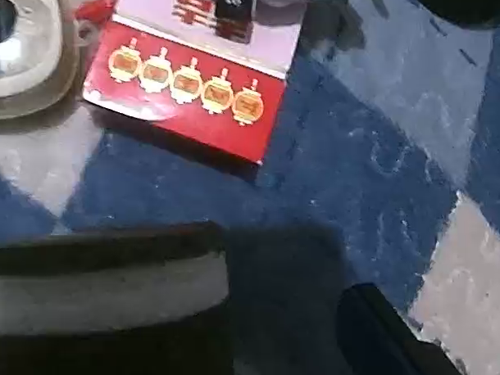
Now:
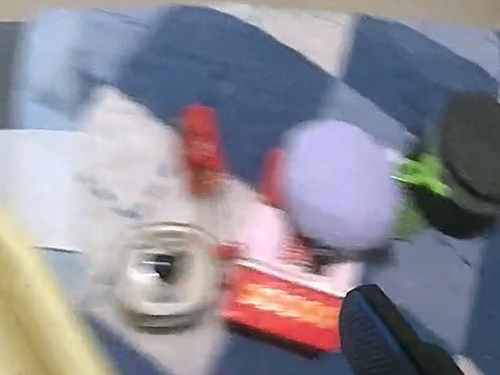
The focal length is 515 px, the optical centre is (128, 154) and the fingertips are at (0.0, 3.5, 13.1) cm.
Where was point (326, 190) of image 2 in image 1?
out of view
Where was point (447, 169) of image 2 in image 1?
out of view
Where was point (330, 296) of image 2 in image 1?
[253, 73]
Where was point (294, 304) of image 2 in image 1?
[196, 84]
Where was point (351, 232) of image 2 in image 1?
out of view
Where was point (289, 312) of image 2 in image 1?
[189, 95]
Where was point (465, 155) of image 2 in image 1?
out of view
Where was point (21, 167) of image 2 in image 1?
out of view
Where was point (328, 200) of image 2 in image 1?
out of view
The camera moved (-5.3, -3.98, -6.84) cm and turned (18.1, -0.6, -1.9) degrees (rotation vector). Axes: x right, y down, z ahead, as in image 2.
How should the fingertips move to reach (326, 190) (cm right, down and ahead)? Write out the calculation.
Same point in image 1: out of view, so can't triangulate
Depth ≈ 20.7 cm
Right of the camera ≈ 8.4 cm
Down from the camera ≈ 1.5 cm
Offset = (right, down, depth) - fingertips = (8.4, 1.5, 20.7) - (0.0, 3.5, 13.1) = (8.4, -2.0, 7.6) cm
Between the fingers? no
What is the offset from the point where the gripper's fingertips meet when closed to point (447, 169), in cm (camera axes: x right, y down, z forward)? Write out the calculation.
Same point in image 1: out of view, so can't triangulate
Depth ≈ 21.9 cm
Right of the camera ≈ 15.7 cm
Down from the camera ≈ 0.8 cm
Offset = (right, down, depth) - fingertips = (15.7, 0.8, 21.9) - (0.0, 3.5, 13.1) = (15.7, -2.7, 8.8) cm
Between the fingers? no
